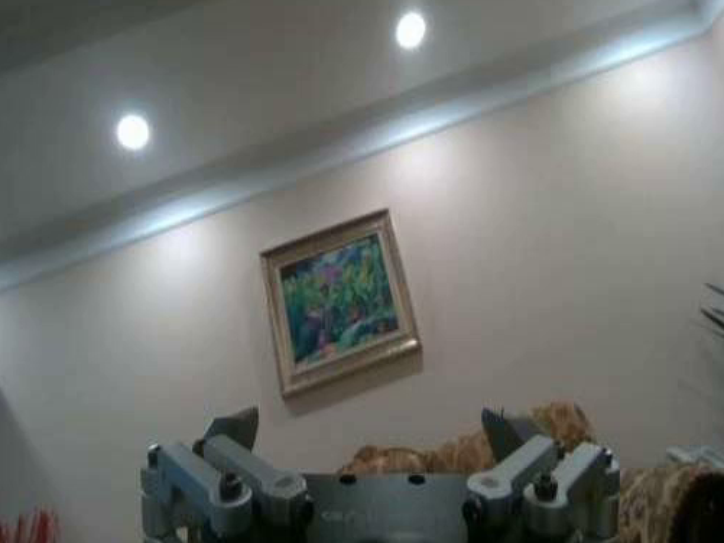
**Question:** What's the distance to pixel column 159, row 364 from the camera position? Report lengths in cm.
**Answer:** 266.8 centimetres

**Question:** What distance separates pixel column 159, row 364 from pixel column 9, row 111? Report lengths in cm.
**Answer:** 120.9 centimetres

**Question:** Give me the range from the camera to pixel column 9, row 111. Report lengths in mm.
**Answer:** 2133 millimetres

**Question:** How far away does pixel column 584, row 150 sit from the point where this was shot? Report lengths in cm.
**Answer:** 288.2 centimetres

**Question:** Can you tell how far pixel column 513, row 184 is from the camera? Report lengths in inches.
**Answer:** 112.4 inches

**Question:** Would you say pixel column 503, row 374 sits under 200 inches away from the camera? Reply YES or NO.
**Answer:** YES

